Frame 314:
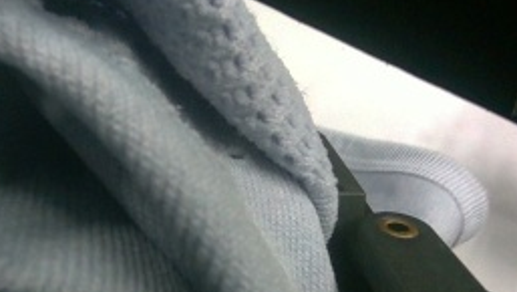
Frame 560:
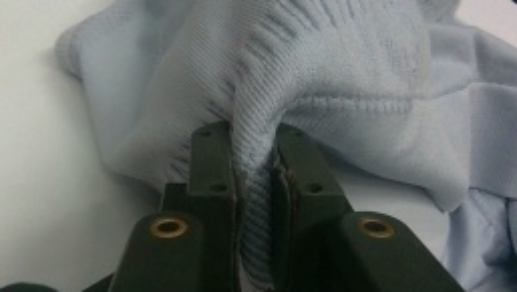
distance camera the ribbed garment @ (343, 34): 11.6 cm
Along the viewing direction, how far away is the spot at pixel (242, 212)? 9.3 cm
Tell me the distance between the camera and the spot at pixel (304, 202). 8.0 cm
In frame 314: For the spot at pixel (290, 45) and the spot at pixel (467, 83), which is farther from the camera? the spot at pixel (467, 83)
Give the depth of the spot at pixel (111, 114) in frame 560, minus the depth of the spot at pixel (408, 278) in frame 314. 12.4 cm
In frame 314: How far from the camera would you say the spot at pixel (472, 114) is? 53.9 cm
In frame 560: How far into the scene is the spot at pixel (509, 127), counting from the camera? 23.1 cm
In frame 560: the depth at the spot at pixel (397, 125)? 13.7 cm
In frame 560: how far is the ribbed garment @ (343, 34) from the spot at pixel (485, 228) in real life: 15.2 cm
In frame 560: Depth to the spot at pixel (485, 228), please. 22.2 cm
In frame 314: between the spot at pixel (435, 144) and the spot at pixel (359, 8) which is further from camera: the spot at pixel (359, 8)
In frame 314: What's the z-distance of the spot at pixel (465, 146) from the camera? 49.1 cm
